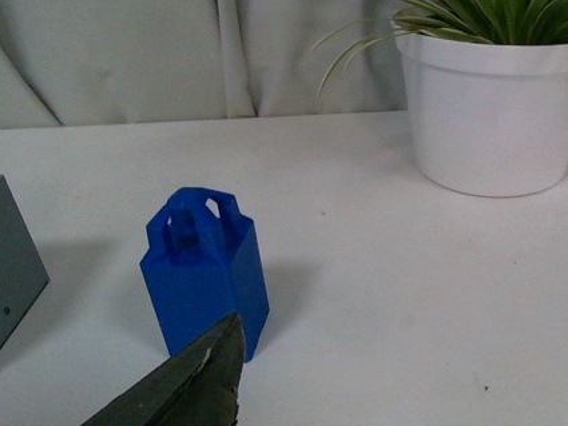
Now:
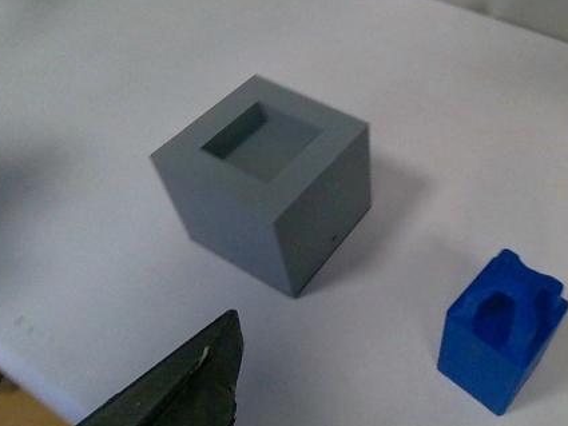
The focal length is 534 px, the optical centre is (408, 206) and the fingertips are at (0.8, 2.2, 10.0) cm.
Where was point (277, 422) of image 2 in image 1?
out of view
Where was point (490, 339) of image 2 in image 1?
[189, 262]
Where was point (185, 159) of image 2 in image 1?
out of view
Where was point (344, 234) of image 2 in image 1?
[21, 308]
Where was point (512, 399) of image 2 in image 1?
[256, 342]
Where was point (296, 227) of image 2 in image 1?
out of view
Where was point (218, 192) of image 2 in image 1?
out of view
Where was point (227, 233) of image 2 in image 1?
out of view
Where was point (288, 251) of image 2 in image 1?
out of view
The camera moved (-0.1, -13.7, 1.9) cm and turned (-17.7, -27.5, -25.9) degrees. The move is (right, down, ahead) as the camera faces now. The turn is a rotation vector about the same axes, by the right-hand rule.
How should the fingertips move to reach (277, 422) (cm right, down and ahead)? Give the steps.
Same point in image 1: out of view, so can't triangulate
Depth: about 28.6 cm
Right of the camera: about -7.1 cm
Down from the camera: about 11.7 cm
Offset = (right, down, depth) - fingertips = (-7.1, 11.7, 28.6) - (0.8, 2.2, 10.0) = (-7.9, 9.5, 18.6) cm
Between the fingers? no
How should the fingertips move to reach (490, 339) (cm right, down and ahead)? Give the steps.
Same point in image 1: (189, 262)
Lens distortion: small
With the camera's turn undone = (189, 262) rotated by (17.7, 27.5, 25.9) degrees = (483, 58)
Disparity in y = 58 - 339 = -281 px
Pixels from centre = 58 - 206 = -148 px
Depth = (focal length * move down - pixels from centre * move ahead) / disparity = (534 * (-13.7) - (-148) * 1.9) / (-281) = (-7315.8 - (-281.2)) / (-281) = -7034.6 / (-281) = 25.0 cm
Right of the camera = (x - centre x) * depth / focal length = (490 - 408) * 25.0 / 534 = 3.8 cm
Down from the camera = (y - centre y) * depth / focal length = (339 - 206) * 25.0 / 534 = 6.2 cm
Offset = (right, down, depth) - fingertips = (3.8, 6.2, 25.0) - (0.8, 2.2, 10.0) = (3.0, 4.0, 15.0) cm
Between the fingers? no
